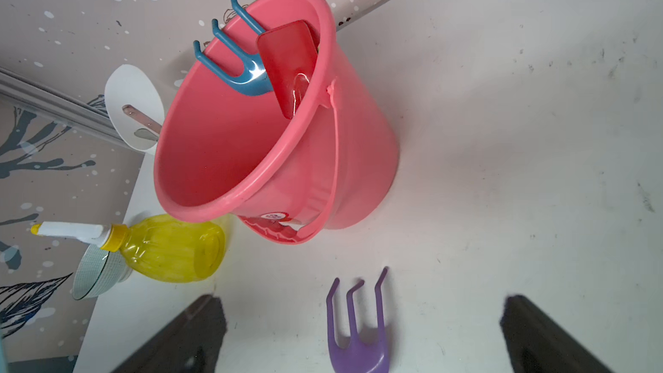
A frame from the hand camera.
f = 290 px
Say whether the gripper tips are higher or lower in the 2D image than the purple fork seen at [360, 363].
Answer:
higher
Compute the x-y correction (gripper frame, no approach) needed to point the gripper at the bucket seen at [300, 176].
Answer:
5.0 cm to the left; 3.0 cm down
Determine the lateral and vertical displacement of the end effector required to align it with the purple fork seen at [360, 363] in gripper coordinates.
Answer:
0.4 cm to the left; 19.4 cm down
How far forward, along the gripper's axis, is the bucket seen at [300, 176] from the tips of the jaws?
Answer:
roughly 12.5 cm
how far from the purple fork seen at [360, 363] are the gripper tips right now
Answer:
roughly 21.3 cm
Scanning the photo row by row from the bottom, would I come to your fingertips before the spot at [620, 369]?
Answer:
no
